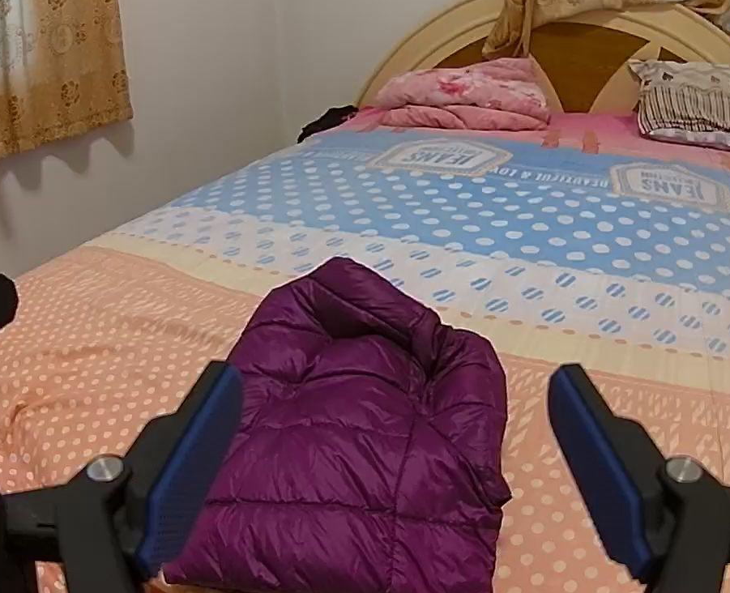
Q: Tell me the distance from the viewpoint to the surface at [315, 225]. Roughly is fine.
A: Around 871 mm
Q: Tell me the distance from the viewpoint to the surface at [454, 87]. Roughly is fine.
A: Around 1488 mm
Q: Tell me the distance from the viewpoint to the folded purple puffer jacket at pixel [360, 457]. Roughly is fine.
A: Around 308 mm
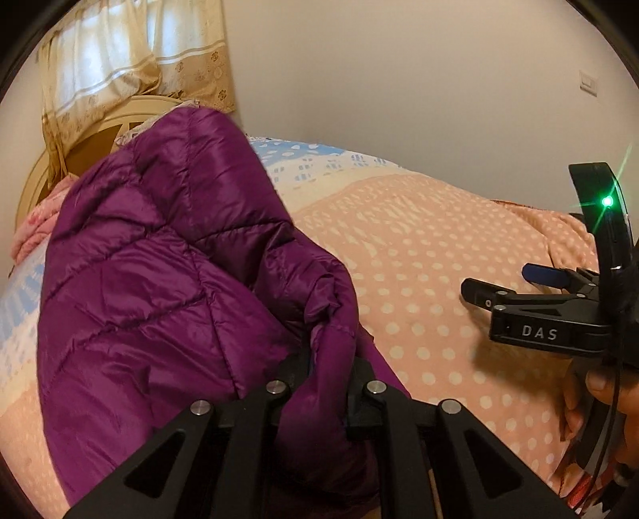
Q: Tell me the distance from the viewpoint to the purple quilted puffer jacket at pixel [160, 287]. Roughly is fine.
A: Around 131 mm
Q: Tell me the distance from the viewpoint to the surface at [477, 137]. Roughly is fine.
A: Around 900 mm
Q: Tell me the distance from the viewpoint to the surface at [198, 390]. Roughly is fine.
A: Around 99 mm
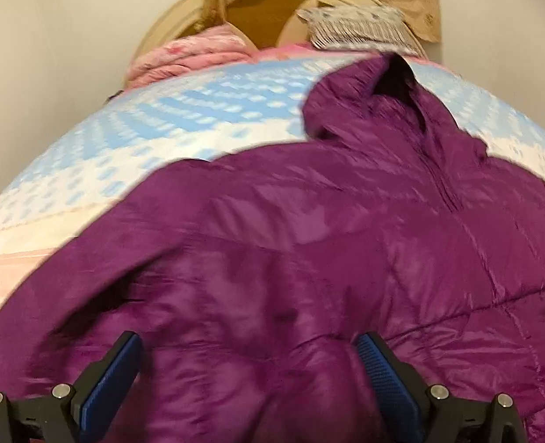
Q: Tell me the distance from the viewpoint to the surface at [309, 161]. Roughly is fine.
A: Around 199 mm
Q: Tell me the distance from the viewpoint to the surface at [88, 207]. Roughly is fine.
A: Around 248 mm
Q: Tell me the distance from the viewpoint to the surface at [345, 199]. Roughly is fine.
A: Around 160 mm
